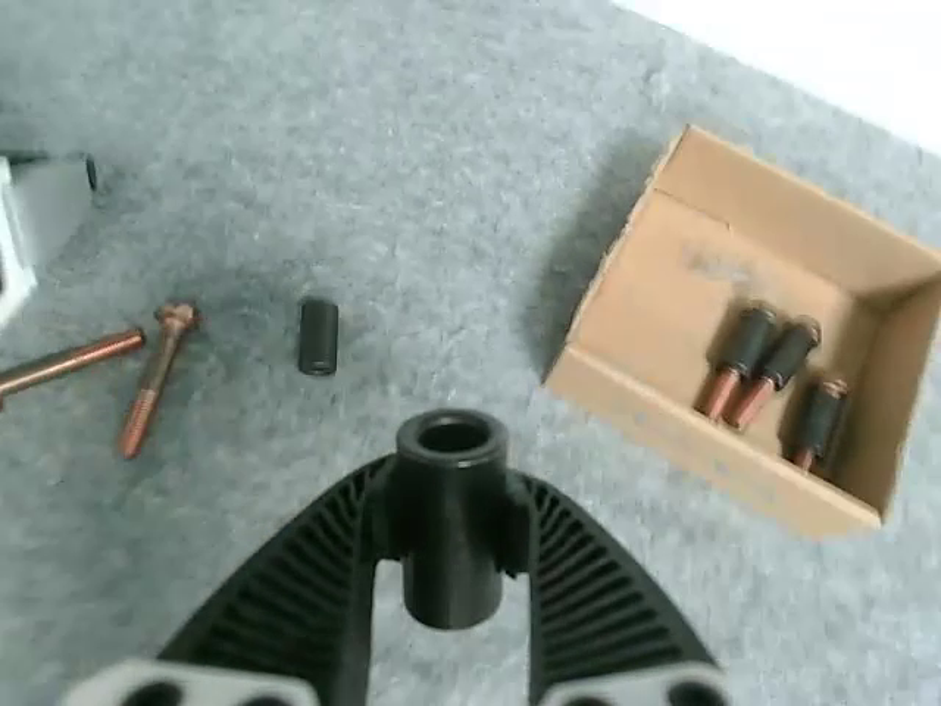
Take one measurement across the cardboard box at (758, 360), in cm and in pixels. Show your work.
Actual size ≈ 15.9 cm
Opposite edges: (698, 472), (843, 203)
Size in the image = √((843 - 698)² + (472 - 203)²) = 306 px
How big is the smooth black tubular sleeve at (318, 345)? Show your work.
Actual size ≈ 3.8 cm
Opposite edges: (318, 299), (318, 375)
Size in the image = 375 - 299 = 76 px
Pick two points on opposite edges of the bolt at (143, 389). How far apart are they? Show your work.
Actual size ≈ 7.0 cm
Opposite edges: (119, 443), (183, 303)
Size in the image = √((183 - 119)² + (443 - 303)²) = 154 px
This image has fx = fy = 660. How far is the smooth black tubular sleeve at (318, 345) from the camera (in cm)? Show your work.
Depth = focal length · actual size / size in the image = 660 · 3.8 / 76 = 33.0 cm
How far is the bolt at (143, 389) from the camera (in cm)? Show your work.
Depth = focal length · actual size / size in the image = 660 · 7.0 / 154 = 30.0 cm
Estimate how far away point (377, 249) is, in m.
0.352
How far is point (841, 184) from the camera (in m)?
0.420
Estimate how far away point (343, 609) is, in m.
0.088
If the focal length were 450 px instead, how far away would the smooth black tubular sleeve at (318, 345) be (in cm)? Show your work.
Depth = focal length · actual size / size in the image = 450 · 3.8 / 76 = 22.5 cm
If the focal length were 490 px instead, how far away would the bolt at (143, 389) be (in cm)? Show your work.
Depth = focal length · actual size / size in the image = 490 · 7.0 / 154 = 22.3 cm
